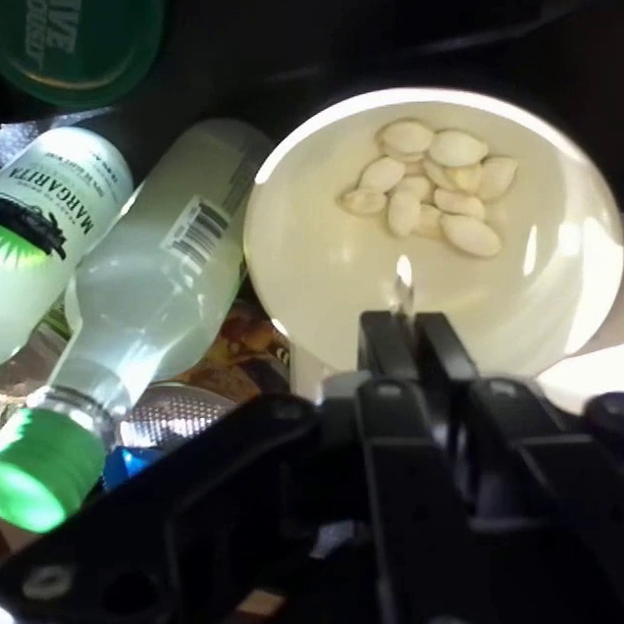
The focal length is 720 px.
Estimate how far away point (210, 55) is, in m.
0.276
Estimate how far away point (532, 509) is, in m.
0.101
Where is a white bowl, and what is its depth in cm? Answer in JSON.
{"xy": [526, 298], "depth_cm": 24.7}
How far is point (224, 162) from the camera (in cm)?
25.2
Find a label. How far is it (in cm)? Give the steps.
Location: (194, 234)
Edge pixels: (177, 217), (217, 245)
Apparent size = sqrt((217 - 177)**2 + (245 - 217)**2) = 49 px
Actual size ~ 1.5 cm
Depth = focal length * actual size / apparent size = 720 * 1.5 / 49 = 22.0 cm
